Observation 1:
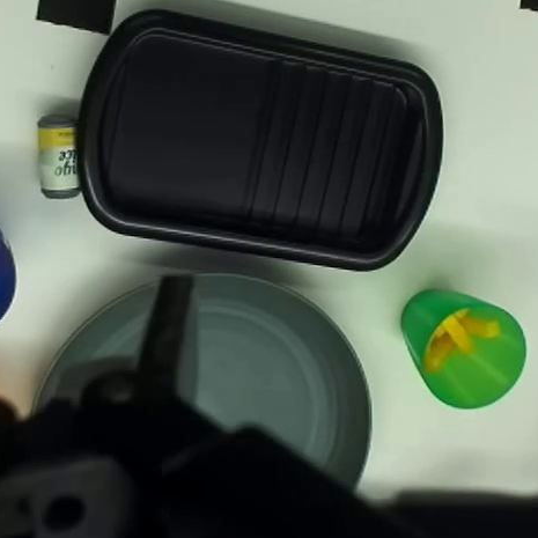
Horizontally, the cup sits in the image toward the right.
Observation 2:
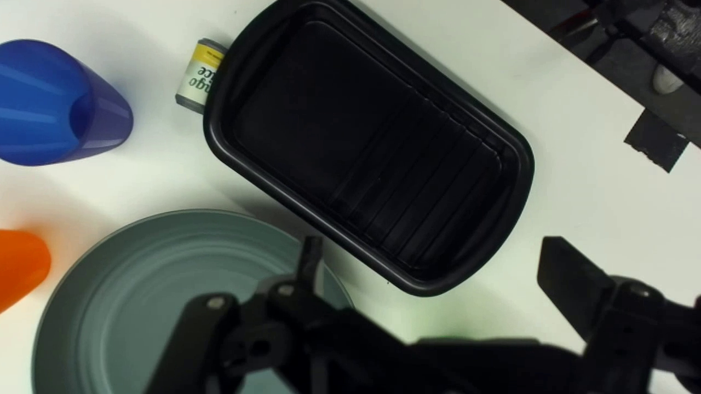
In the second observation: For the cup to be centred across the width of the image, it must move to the right.
